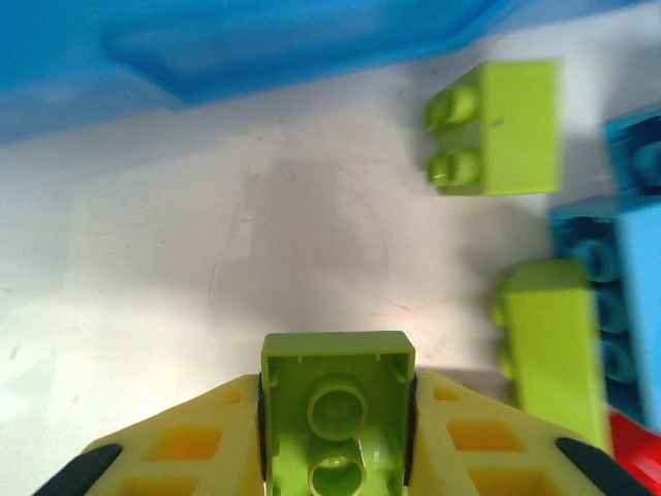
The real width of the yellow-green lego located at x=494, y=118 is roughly 1.3 in.
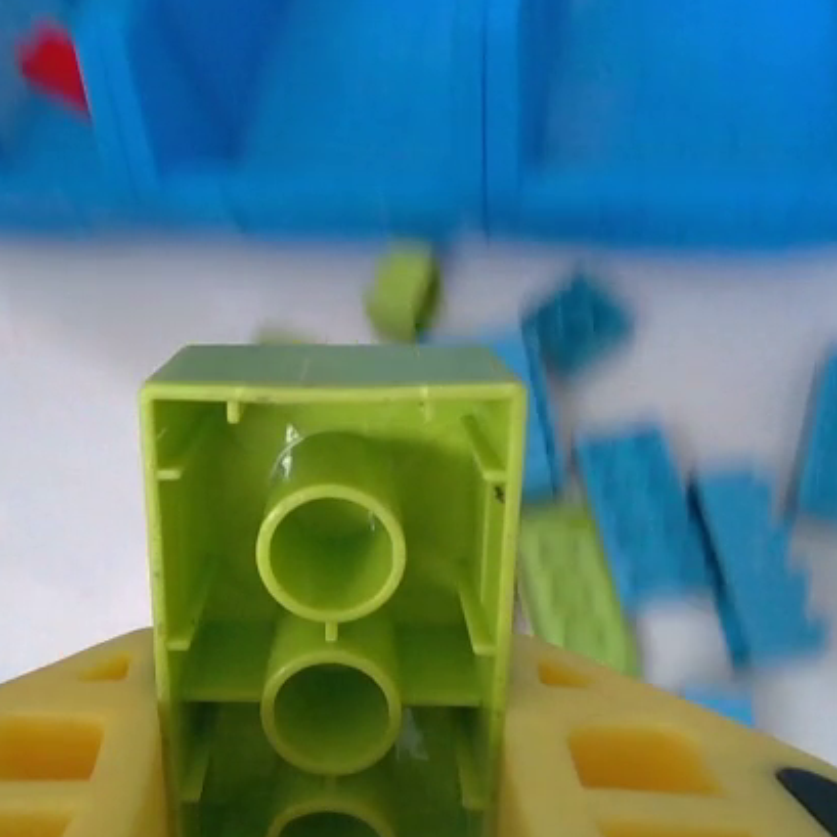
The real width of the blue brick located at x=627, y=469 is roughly 1.2 in.
